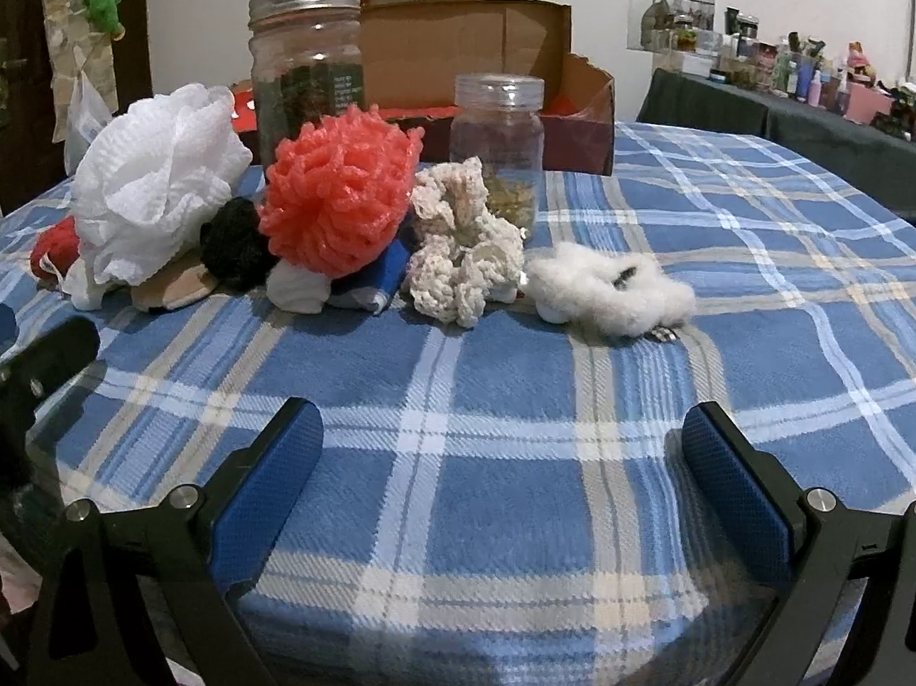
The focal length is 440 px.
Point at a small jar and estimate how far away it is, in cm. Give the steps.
Pixel: (498, 143)
Endpoints: (449, 146), (542, 154)
Span in pixels = √((542 - 449)² + (154 - 146)²) = 93 px
Real span ≈ 4.2 cm
Distance from the camera = focal length × real span / span in pixels = 440 × 4.2 / 93 = 19.9 cm
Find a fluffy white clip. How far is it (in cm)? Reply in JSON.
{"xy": [611, 289], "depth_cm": 14.0}
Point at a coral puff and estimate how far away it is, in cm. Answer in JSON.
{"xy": [337, 200], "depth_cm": 11.7}
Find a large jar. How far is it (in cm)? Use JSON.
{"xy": [307, 69], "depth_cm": 16.4}
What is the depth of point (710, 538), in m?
0.081
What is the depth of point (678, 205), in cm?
25.3
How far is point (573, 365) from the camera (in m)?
0.133
